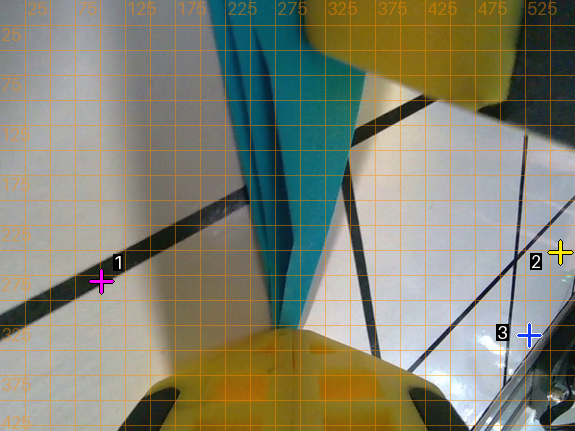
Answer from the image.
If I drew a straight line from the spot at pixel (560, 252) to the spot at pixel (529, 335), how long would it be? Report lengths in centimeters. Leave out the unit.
5.7

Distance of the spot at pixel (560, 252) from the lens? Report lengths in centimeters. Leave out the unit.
22.6

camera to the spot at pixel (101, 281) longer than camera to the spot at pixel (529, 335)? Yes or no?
No.

